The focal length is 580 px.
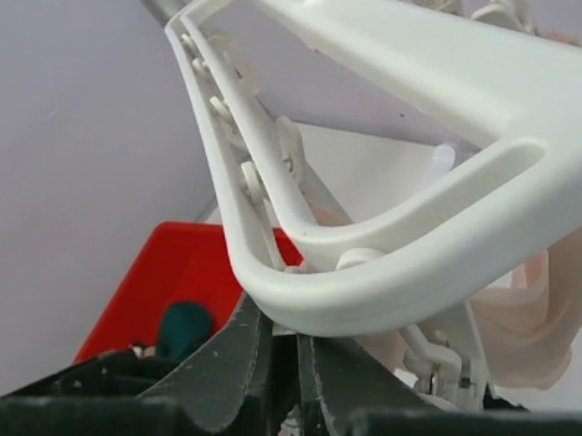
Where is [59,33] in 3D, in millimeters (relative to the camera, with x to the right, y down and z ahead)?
(-317, -254, 790)

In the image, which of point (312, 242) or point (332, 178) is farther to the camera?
point (332, 178)

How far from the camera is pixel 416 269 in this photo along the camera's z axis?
0.338 ft

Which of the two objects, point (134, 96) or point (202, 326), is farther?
point (134, 96)

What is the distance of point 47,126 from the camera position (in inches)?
32.03

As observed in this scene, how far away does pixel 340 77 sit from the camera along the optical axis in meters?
0.756

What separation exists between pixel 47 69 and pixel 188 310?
38.4 cm

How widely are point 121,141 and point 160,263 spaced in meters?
0.208

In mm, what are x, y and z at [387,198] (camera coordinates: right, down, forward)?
(122, -24, 726)

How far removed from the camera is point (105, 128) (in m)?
0.865

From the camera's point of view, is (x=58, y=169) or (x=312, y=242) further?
(x=58, y=169)

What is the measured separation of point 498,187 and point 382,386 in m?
0.053

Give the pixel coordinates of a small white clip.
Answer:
(435, 357)

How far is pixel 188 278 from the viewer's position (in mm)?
827

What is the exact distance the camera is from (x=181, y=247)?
32.53 inches

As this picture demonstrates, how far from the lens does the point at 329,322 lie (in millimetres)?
104

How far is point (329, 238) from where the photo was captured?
0.125m

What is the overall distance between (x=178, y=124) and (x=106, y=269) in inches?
10.28
